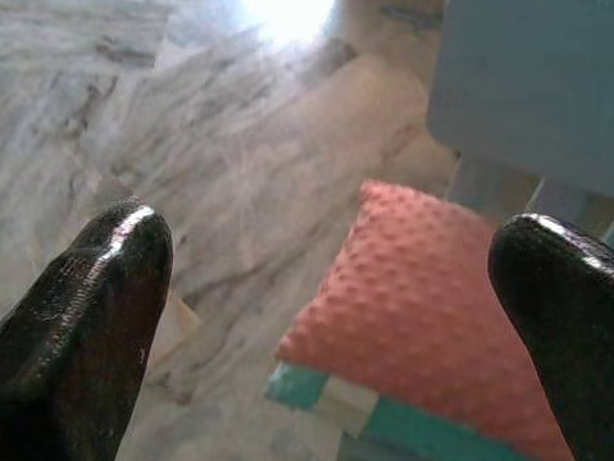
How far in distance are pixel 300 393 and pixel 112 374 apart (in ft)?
1.573

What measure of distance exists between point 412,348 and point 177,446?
538 mm

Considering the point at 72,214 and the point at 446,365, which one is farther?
the point at 72,214

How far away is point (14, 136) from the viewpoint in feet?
3.747

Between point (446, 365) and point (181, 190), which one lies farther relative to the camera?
point (181, 190)

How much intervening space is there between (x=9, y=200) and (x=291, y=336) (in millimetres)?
829

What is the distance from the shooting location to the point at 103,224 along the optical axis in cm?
8.9

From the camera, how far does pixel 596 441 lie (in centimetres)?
7.7

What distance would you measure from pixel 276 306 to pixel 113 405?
883mm

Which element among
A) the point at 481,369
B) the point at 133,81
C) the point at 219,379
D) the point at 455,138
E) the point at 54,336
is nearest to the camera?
the point at 54,336

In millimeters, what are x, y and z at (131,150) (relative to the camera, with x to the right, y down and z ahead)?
(-390, -178, 1143)

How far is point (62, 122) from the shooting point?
1.176 m

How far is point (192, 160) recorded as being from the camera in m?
1.139

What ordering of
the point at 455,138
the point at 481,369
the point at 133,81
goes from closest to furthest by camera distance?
the point at 481,369
the point at 455,138
the point at 133,81

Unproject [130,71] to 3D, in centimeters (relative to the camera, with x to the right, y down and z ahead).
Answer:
(-45.1, -40.7, 129.9)

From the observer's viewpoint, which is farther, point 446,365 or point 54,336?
point 446,365

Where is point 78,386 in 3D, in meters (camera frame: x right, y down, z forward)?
(-0.028, 0.019, 0.065)

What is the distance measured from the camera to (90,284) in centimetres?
7.1

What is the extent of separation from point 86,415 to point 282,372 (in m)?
0.503

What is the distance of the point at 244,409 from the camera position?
861 millimetres

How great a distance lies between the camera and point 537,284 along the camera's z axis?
3.54 inches

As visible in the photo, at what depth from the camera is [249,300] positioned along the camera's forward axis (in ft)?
3.140

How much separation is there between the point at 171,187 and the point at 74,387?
106.6cm
